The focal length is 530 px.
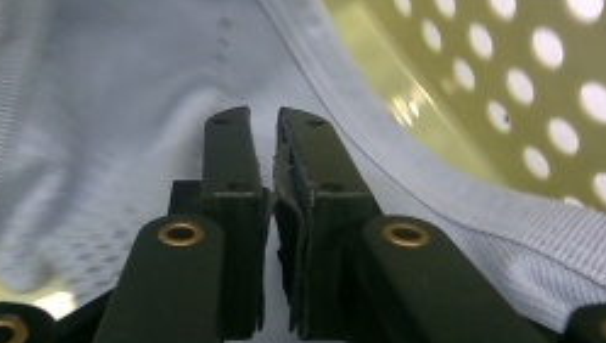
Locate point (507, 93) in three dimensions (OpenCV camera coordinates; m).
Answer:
(0.051, -0.020, 0.142)

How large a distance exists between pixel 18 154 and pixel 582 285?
0.419 feet

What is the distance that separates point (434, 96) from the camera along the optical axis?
6.81 inches

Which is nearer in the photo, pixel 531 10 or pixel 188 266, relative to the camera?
pixel 188 266

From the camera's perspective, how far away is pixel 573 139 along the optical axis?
0.129m

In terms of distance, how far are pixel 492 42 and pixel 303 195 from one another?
77 mm

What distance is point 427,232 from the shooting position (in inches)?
3.15

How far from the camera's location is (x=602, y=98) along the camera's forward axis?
11.7 cm

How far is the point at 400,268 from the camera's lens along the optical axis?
72 mm

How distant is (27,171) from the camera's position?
0.130m

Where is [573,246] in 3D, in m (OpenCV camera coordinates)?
(0.050, 0.014, 0.106)

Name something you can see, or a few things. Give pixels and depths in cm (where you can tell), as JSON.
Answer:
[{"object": "cloth", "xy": [103, 64]}, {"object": "basket wall", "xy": [565, 27], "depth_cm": 11.6}]

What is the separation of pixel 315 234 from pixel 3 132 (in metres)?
0.086

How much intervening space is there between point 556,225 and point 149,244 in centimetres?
7.9

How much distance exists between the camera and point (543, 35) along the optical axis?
0.122 m

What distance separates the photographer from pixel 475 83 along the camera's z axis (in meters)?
0.152

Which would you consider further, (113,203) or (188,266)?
(113,203)

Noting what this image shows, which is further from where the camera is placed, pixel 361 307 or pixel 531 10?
pixel 531 10
